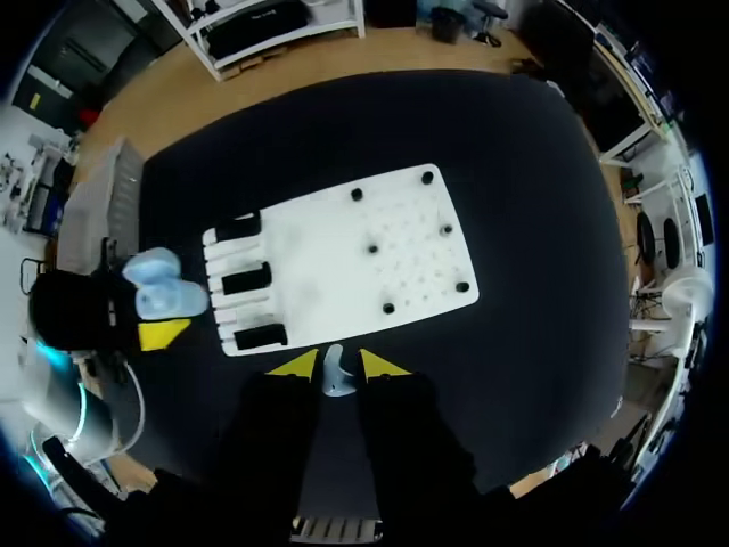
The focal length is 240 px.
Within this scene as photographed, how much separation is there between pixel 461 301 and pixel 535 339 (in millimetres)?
123

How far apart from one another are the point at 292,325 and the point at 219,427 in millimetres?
206

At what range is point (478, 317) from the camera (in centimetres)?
23.4

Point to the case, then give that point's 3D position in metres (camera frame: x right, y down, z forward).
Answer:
(161, 291), at (-0.113, 0.015, 0.112)

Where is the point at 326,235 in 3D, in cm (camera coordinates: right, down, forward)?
(-2.4, -3.3, 25.3)

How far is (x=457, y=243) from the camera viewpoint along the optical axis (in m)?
0.24

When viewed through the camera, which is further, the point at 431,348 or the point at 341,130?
the point at 341,130

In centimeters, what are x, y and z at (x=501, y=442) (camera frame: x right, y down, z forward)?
(20.6, 23.9, 21.0)

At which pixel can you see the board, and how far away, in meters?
(343, 262), 0.249 meters

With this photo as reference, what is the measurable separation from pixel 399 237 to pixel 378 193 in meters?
0.05

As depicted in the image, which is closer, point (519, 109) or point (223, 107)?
point (519, 109)

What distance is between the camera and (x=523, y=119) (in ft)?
0.81

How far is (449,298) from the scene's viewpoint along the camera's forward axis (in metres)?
0.24

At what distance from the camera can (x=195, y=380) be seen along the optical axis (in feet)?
0.84

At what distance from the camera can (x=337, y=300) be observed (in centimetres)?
24.6

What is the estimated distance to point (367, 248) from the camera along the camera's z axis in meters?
0.25

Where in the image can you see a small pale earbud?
[333, 372]

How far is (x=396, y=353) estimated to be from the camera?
23.9 centimetres

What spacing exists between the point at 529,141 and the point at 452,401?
368 millimetres

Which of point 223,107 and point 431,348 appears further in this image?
point 223,107
